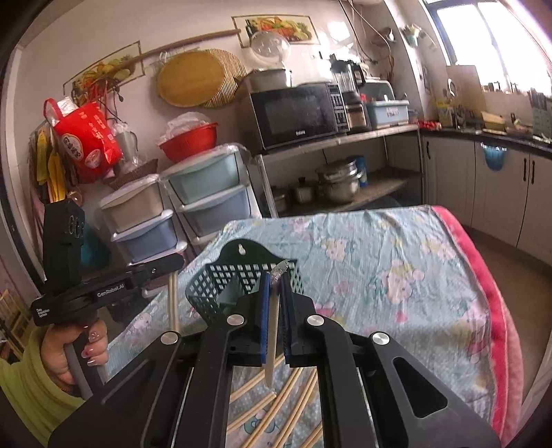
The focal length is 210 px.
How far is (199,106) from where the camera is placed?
0.973 meters

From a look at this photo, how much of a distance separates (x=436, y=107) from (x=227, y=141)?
177.8 centimetres

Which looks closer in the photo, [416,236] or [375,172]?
[416,236]

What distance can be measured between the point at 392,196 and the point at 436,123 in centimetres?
64.4

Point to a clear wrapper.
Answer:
[279, 270]

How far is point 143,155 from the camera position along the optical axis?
785 millimetres

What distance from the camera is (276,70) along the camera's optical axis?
0.732 metres

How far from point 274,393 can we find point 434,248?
0.432m

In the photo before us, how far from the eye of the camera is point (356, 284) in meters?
0.376

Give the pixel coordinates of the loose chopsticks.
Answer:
[276,414]

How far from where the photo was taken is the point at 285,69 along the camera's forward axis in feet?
2.437

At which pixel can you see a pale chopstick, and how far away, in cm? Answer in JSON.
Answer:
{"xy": [173, 300], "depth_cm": 18.3}

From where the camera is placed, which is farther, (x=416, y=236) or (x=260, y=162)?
(x=260, y=162)

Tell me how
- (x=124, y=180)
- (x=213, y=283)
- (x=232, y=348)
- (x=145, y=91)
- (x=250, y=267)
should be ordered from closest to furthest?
(x=232, y=348)
(x=250, y=267)
(x=213, y=283)
(x=124, y=180)
(x=145, y=91)

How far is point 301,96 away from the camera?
81.8 centimetres

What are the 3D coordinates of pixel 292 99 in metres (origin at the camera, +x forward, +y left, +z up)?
(0.809, -0.082, 0.559)

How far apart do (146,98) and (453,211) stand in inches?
81.06

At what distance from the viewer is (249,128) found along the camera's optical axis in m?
0.908

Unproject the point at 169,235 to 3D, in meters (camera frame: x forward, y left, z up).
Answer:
(0.865, 0.465, -0.038)

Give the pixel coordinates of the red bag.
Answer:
[86,138]

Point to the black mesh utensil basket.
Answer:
[242, 276]

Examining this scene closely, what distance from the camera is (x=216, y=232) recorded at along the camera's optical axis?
2.991 ft

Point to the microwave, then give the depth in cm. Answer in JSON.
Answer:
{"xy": [297, 114], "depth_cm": 84.0}
